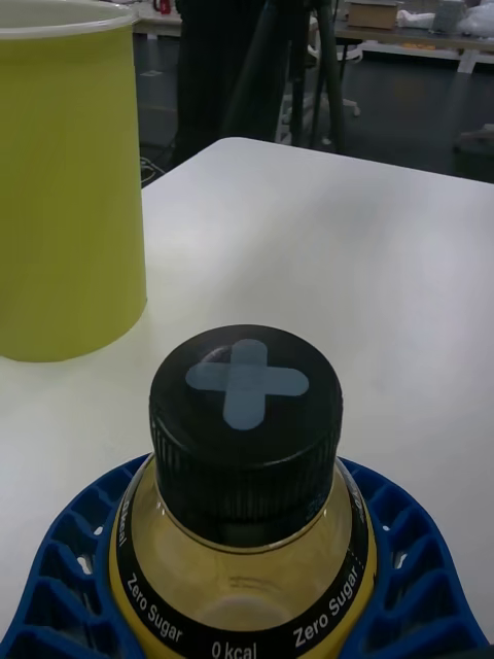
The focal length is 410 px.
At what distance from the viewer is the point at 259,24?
1.156m

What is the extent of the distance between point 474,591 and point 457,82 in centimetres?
600.2

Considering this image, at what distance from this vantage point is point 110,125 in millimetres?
252

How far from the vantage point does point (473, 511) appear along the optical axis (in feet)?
0.846

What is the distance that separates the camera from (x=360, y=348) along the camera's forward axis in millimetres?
365

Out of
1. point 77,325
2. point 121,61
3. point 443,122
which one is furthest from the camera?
point 443,122

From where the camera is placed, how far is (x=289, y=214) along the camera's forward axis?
55.2 cm

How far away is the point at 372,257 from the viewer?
478 mm

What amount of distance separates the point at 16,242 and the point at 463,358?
0.366 metres

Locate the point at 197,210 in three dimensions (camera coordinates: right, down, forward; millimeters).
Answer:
(-66, -166, 554)

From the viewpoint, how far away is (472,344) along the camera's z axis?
1.225 ft

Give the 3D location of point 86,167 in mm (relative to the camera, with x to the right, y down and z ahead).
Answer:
(-99, -103, 252)

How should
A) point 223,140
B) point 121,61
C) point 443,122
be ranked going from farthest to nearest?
point 443,122
point 223,140
point 121,61

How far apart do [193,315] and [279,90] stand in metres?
1.307

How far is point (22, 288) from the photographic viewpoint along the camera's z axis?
0.935ft

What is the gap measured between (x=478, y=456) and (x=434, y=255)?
276 millimetres

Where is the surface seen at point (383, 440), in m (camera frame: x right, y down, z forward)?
(0.101, 0.079, 0.295)

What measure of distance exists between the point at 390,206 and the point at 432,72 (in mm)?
6053

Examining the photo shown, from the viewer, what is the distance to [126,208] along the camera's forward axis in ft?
0.984

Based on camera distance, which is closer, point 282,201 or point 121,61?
point 121,61

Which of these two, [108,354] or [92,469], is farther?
[108,354]

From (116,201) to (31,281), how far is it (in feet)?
0.271

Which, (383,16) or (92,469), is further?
(383,16)
